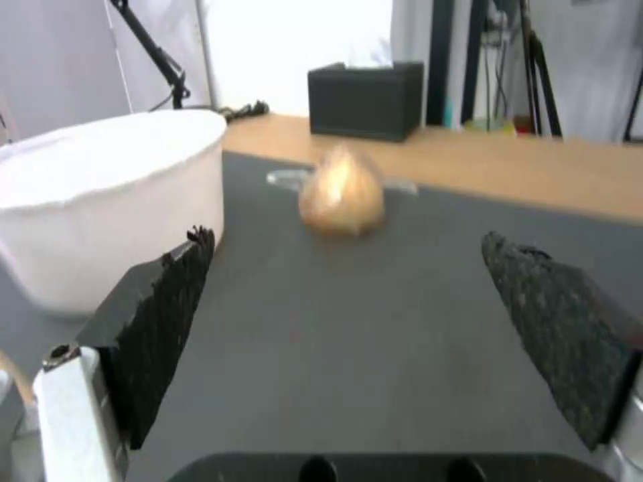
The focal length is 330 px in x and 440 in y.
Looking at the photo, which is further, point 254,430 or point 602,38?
point 602,38

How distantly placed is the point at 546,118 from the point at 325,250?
245.0 centimetres

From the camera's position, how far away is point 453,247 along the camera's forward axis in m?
0.324

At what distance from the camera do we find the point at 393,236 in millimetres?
348

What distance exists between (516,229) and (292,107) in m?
0.621

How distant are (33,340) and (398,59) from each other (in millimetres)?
756

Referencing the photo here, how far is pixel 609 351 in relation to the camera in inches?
2.85

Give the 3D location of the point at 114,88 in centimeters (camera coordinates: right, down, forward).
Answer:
(-68.3, -38.0, 105.5)

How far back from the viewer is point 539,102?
215.1 centimetres

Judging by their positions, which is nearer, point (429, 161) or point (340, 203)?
point (340, 203)

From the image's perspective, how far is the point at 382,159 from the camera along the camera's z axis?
0.530 meters

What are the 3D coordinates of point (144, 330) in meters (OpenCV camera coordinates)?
(-0.044, 0.016, 0.080)

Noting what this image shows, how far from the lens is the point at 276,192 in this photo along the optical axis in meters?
0.461

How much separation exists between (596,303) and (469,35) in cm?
128.6

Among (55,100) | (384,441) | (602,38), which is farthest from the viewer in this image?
(602,38)

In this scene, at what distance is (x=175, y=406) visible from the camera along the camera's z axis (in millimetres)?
215

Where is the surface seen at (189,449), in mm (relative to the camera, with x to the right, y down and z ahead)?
(-80, 93, 193)

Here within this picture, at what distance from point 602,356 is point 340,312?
7.94 inches

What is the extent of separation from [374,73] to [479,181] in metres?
0.248

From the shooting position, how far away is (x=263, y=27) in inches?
31.60

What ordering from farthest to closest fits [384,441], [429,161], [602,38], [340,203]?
[602,38] → [429,161] → [340,203] → [384,441]

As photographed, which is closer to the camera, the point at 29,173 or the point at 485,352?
the point at 485,352

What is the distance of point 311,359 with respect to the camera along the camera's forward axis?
235 millimetres
